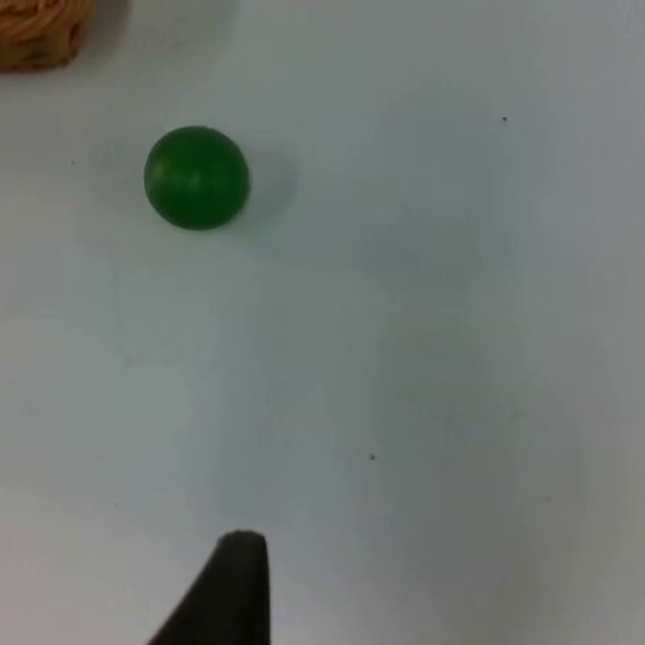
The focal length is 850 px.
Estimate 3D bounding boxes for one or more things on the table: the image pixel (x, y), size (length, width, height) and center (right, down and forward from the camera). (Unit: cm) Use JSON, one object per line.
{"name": "green ball", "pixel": [197, 177], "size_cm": [4.1, 3.9, 3.8], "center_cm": [-5.3, -5.8, 37.5]}

